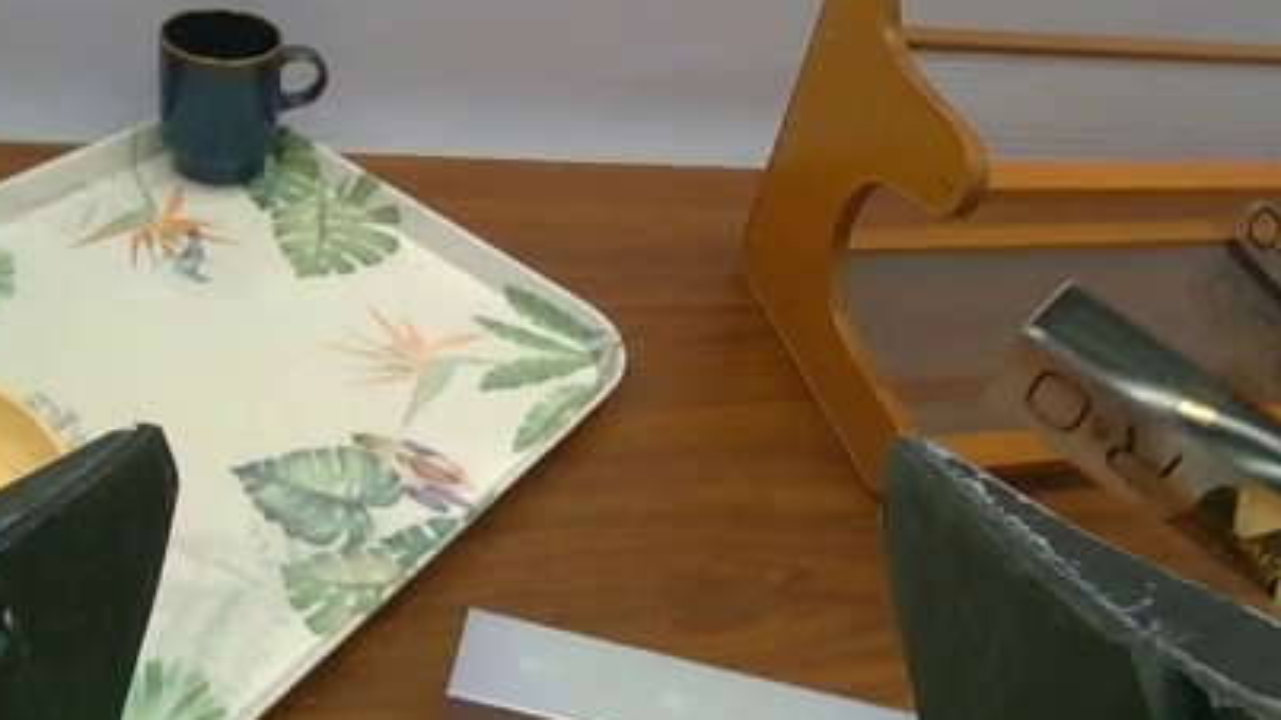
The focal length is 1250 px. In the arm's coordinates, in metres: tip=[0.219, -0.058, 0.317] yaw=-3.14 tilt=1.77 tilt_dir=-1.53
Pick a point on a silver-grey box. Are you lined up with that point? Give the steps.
Silver-grey box: at (587, 718)
Where the gripper would land if it went straight down: below the picture
Error right in the picture: about 0.059 m
Error up in the picture: about 0.142 m
Picture right, in the arm's axes = (cos(yaw), sin(yaw)) = (cos(-3.14), sin(-3.14)) = (-1.000, -0.002)
Picture up, in the arm's axes = (-sin(yaw), cos(yaw)) = (0.002, -1.000)
Move = error right * picture right + error up * picture up = 0.059 * (-1.000, -0.002) + 0.142 * (0.002, -1.000) = (-0.059, -0.142) m
New position = tip + move = (0.219, -0.058) + (-0.059, -0.142) = (0.160, -0.200) m
Distance to move = sqrt((-0.059)^2 + (-0.142)^2) = 0.154 m
Lined up (within 0.02 m)? 0.154 >= 0.02, so no
